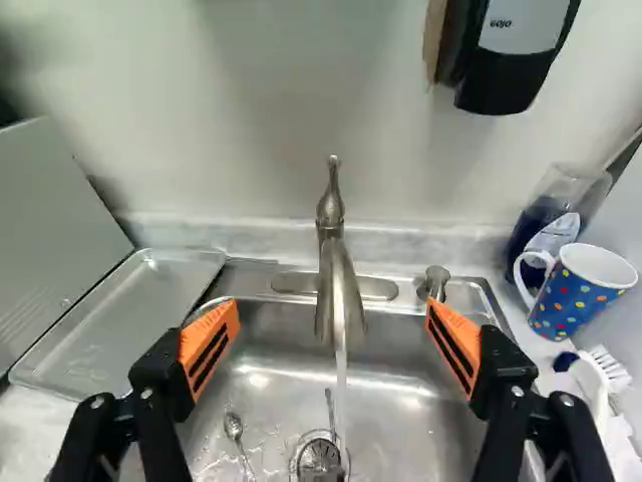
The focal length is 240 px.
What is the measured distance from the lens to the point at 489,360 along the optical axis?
114 millimetres

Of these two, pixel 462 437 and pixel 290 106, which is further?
pixel 462 437

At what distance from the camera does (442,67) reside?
12.28 inches

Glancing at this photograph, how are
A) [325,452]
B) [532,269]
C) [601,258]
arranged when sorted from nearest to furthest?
[601,258] → [532,269] → [325,452]

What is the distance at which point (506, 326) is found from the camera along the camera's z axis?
0.41m

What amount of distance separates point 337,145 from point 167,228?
0.44m

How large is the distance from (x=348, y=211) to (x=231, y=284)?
295mm

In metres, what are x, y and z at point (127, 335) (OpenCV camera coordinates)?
(-0.363, 0.152, 0.426)

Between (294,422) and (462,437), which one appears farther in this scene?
(294,422)

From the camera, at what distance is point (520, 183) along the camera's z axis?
0.42m

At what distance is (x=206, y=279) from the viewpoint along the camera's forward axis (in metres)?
0.52

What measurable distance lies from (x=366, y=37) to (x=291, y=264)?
41.8cm

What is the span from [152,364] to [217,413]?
0.51m

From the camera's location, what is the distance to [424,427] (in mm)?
471

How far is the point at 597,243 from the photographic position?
1.215 feet

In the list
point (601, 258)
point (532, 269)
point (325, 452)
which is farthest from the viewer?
point (325, 452)

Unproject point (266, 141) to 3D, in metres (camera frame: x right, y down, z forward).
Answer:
(-0.114, -0.197, 0.428)

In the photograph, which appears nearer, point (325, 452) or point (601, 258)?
point (601, 258)

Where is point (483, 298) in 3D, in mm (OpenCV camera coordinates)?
(293, 91, 456)

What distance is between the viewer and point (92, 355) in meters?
0.40

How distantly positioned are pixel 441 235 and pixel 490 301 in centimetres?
15.2

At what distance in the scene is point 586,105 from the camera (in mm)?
332

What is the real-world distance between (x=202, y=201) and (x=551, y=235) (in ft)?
2.14
